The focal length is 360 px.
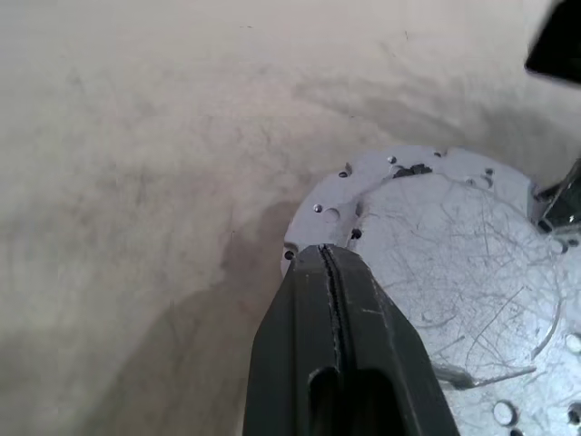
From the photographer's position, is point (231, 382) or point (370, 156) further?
point (370, 156)

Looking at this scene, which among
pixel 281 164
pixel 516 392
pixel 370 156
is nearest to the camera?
pixel 516 392

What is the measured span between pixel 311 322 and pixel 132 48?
195 millimetres

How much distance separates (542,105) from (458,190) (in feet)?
0.572

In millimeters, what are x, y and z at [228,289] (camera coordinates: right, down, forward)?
(-21, 24, 128)

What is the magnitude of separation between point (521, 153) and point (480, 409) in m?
0.167

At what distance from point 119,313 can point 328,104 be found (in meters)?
0.147

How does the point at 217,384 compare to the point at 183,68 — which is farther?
the point at 183,68

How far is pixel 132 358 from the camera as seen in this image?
0.359ft

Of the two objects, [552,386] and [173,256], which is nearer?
[552,386]

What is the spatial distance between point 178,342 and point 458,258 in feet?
0.294

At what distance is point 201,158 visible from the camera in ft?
0.527

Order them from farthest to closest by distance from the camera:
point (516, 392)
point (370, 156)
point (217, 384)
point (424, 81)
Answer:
point (424, 81) → point (370, 156) → point (217, 384) → point (516, 392)

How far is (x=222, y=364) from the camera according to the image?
0.371 ft

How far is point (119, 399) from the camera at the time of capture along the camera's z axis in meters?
0.103

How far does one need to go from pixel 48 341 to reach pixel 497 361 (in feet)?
0.413

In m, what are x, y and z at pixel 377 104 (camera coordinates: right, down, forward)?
(0.052, -0.067, 0.205)

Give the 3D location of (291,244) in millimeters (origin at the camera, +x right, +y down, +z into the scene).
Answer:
(2, 8, 116)

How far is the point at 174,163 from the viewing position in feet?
0.512

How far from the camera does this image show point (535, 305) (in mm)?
98

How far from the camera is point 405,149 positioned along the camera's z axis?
5.45 inches

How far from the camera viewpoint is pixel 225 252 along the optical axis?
0.446 ft

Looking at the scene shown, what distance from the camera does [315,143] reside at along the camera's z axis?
0.178 metres
